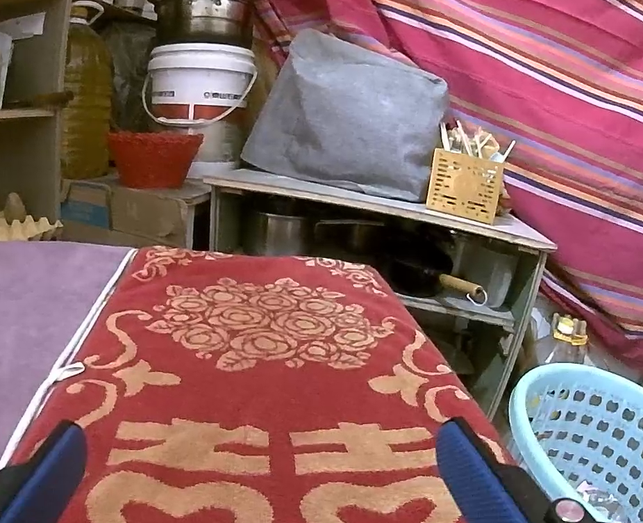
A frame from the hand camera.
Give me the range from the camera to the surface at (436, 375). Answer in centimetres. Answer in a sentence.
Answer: In this image, the depth of the surface at (436, 375) is roughly 35.4 centimetres.
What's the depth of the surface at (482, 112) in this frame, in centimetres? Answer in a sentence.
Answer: The camera sees the surface at (482, 112) at a depth of 108.0 centimetres.
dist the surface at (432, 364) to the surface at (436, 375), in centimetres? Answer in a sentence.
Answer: As the crow flies, the surface at (432, 364) to the surface at (436, 375) is 2.3 centimetres.
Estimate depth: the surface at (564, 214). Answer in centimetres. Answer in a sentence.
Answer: Measured from the camera, the surface at (564, 214) is 111.3 centimetres away.
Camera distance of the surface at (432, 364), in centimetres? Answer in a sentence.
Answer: Looking through the camera, the surface at (432, 364) is about 37.6 centimetres away.
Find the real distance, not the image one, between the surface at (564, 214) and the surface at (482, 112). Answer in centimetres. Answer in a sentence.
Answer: The distance separating the surface at (564, 214) and the surface at (482, 112) is roughly 37.9 centimetres.
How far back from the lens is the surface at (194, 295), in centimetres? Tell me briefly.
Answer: The scene depth at the surface at (194, 295) is 45.5 centimetres.
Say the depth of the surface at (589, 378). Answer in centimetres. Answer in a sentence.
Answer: In this image, the depth of the surface at (589, 378) is roughly 37.6 centimetres.
